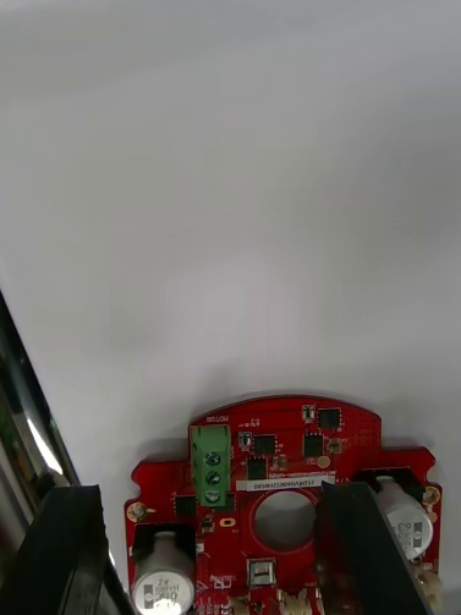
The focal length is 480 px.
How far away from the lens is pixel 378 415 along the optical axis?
138 millimetres

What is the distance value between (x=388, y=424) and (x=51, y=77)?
12.7 centimetres

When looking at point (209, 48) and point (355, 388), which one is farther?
point (355, 388)

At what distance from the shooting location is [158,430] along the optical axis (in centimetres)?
13.6

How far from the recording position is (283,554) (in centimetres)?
14.3

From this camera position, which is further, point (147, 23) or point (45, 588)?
point (147, 23)

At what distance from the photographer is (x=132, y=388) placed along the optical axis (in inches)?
5.17

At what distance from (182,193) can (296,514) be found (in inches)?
3.82

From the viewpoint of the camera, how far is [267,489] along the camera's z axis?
139 millimetres

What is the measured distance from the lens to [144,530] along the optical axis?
0.137 meters

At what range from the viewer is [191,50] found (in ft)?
0.345

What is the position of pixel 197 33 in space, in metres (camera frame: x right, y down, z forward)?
(-0.007, -0.062, 0.104)

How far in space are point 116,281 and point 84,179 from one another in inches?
1.05

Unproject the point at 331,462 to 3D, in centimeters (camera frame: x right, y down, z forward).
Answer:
(2.8, 4.3, 13.9)

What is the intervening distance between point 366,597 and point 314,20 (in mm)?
113

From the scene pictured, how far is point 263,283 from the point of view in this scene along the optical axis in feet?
0.409

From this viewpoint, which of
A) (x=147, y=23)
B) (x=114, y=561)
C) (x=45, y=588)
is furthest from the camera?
(x=114, y=561)

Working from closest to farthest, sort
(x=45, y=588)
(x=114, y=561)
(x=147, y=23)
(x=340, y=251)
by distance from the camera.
(x=45, y=588), (x=147, y=23), (x=340, y=251), (x=114, y=561)

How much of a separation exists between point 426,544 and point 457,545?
0.132 feet

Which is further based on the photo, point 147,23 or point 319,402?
point 319,402

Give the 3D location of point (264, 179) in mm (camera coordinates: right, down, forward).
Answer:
(8, -31, 116)

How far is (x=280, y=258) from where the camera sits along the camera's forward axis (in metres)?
0.123

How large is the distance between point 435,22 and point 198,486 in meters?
0.126
